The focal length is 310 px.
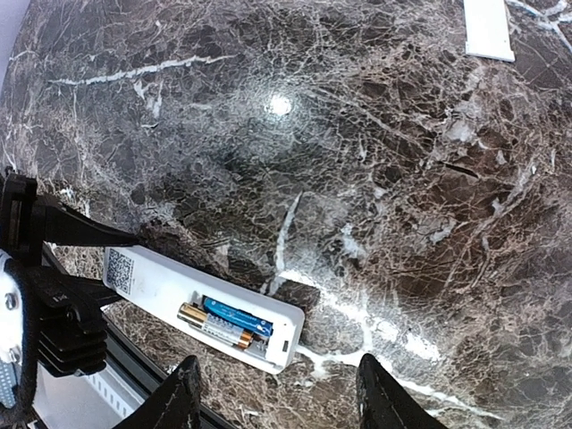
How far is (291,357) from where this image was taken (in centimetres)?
15.3

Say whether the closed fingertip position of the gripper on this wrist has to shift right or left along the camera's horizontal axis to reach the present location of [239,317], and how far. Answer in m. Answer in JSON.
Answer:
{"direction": "left", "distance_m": 0.021}

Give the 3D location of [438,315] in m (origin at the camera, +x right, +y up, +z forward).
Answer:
(0.083, -0.052, 0.137)

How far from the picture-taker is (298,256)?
16.6 centimetres

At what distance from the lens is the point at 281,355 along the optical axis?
0.147 m

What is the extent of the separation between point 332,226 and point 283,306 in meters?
0.049

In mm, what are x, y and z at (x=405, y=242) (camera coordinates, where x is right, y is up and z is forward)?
(63, -13, 142)

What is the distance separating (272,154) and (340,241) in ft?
0.197

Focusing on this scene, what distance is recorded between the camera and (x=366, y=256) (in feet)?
0.494

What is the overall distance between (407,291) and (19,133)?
49.9 centimetres

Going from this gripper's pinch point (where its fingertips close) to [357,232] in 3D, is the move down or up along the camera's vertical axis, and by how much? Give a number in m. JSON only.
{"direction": "up", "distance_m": 0.043}

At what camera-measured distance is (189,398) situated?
3.09 inches

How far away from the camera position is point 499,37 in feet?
0.360

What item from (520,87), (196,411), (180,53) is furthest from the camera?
(180,53)

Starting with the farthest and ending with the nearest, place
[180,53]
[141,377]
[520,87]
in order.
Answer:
[141,377]
[180,53]
[520,87]

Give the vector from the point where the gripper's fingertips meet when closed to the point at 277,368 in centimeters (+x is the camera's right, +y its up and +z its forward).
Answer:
(0.0, -2.9, 5.5)

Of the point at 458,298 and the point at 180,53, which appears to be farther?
the point at 180,53

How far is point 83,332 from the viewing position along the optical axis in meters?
0.097

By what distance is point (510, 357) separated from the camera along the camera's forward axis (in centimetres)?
12.0

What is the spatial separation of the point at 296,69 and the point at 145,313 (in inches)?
8.19

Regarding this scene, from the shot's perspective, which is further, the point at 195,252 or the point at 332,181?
the point at 195,252

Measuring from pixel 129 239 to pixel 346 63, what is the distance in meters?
0.176

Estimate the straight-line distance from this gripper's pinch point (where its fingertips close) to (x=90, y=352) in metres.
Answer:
0.077

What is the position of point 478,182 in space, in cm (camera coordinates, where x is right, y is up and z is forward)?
(9.6, 1.6, 12.5)

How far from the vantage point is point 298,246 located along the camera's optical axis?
0.542ft

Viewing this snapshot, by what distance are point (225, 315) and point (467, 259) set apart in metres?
0.128

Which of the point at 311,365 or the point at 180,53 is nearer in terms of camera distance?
the point at 311,365
